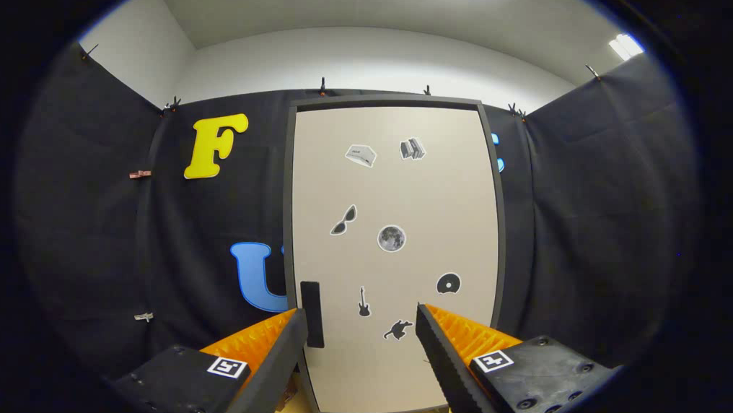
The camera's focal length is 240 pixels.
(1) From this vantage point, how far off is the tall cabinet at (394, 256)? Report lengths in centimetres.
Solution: 34.3 cm
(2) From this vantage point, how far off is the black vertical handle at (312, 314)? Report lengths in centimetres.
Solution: 33.2 cm
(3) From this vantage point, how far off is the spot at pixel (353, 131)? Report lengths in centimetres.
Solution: 36.6 cm
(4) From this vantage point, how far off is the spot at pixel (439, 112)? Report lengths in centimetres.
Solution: 36.9 cm
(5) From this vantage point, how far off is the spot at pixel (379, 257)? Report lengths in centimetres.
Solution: 34.3 cm
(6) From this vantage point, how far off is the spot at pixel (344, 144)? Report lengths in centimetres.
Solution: 36.4 cm
